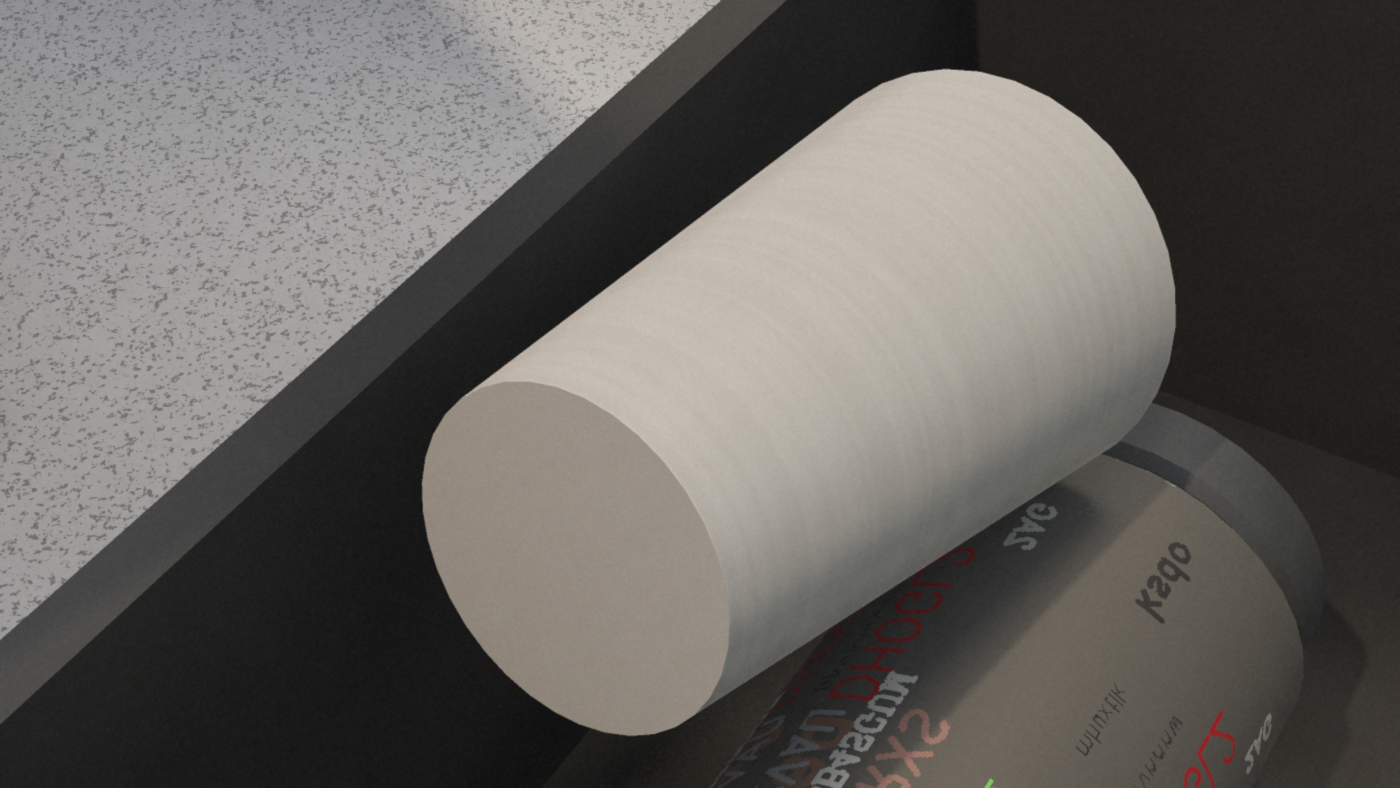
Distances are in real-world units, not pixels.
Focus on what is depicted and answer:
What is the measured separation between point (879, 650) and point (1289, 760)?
4.12 inches

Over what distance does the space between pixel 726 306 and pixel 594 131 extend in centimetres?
7.4

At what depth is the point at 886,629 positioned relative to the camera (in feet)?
1.00

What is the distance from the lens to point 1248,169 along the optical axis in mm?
389

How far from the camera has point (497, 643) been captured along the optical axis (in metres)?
0.26

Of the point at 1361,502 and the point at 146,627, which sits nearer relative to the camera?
the point at 146,627

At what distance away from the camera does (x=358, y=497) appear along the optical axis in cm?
27.9

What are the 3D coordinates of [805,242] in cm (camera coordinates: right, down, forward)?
(1.4, -1.9, 26.0)

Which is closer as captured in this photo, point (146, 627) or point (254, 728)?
point (146, 627)

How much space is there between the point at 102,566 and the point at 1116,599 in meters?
0.15

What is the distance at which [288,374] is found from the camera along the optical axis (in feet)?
1.49

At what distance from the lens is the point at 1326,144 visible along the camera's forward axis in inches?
14.81

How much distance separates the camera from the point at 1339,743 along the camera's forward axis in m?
0.37

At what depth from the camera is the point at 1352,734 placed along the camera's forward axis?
0.37m

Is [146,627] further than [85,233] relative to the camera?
No

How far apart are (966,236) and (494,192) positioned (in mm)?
248

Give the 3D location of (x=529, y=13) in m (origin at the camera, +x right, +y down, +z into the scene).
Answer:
(-0.047, -0.105, 0.559)
